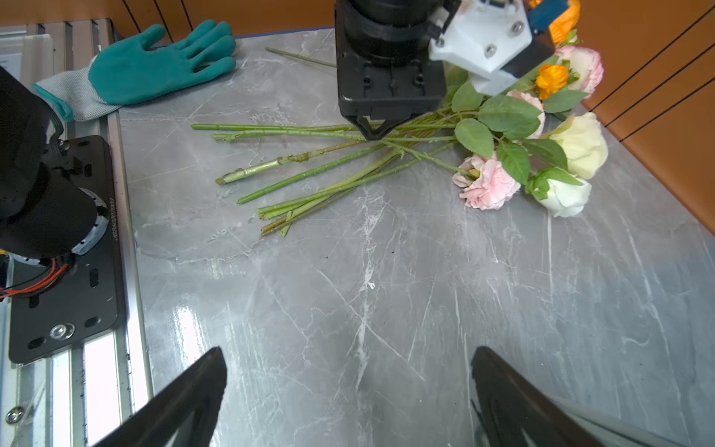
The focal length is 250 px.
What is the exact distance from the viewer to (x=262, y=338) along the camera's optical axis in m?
0.223

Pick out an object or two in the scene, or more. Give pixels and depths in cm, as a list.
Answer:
- flowers (474, 136): 29.6 cm
- counter (387, 290): 25.9 cm
- green glove (154, 65): 32.1 cm

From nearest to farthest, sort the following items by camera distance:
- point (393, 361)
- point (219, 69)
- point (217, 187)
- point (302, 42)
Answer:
point (393, 361) → point (217, 187) → point (219, 69) → point (302, 42)

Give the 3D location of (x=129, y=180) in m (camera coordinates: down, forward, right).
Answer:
(-0.037, 0.265, -0.234)

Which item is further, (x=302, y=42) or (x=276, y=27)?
(x=276, y=27)

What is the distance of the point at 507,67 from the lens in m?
0.175

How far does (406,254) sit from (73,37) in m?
0.521

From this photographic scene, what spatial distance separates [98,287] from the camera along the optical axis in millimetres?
213

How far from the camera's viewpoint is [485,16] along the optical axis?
0.154 meters

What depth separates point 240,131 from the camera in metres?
0.315

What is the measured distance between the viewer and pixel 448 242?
0.295m

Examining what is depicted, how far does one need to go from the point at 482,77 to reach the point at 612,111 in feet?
1.610

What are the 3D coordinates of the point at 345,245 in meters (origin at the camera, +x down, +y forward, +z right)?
(0.028, 0.273, -0.005)

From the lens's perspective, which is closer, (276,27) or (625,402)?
(625,402)

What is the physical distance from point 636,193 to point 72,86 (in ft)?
2.563

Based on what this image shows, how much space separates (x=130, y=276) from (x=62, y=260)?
50mm

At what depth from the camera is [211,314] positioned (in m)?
0.225

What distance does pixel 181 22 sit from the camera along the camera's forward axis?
403 mm
